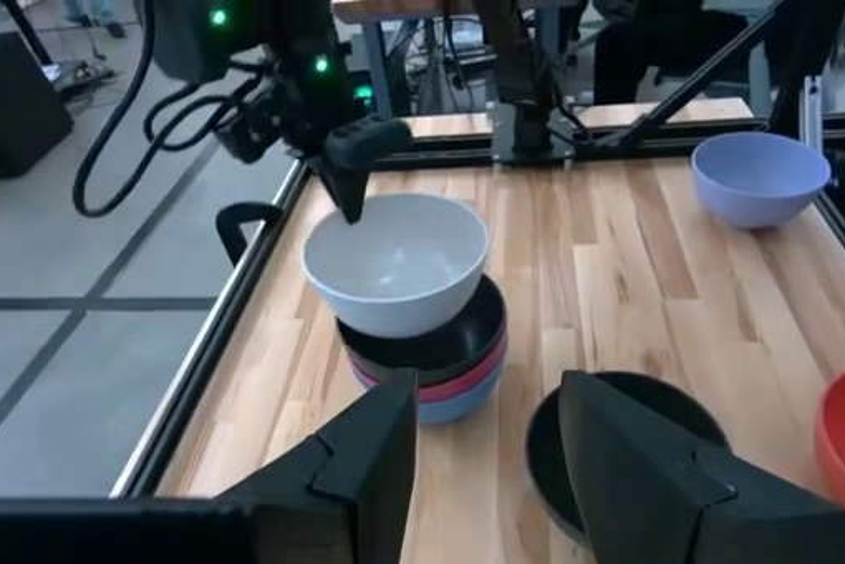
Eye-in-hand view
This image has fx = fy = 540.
Question: Does a 20 centimetres opening suffice to grasp the blue bowl at pixel column 761, row 175 across its width? (Y/N)
Answer: Y

Question: distance from camera to the black round bowl at pixel column 650, row 390, in cm?
Answer: It's about 45 centimetres away.

Question: Estimate the true distance between the black round bowl at pixel column 650, row 390 and the white bowl at pixel column 391, row 266. [cm]
Answer: Close to 25 centimetres.

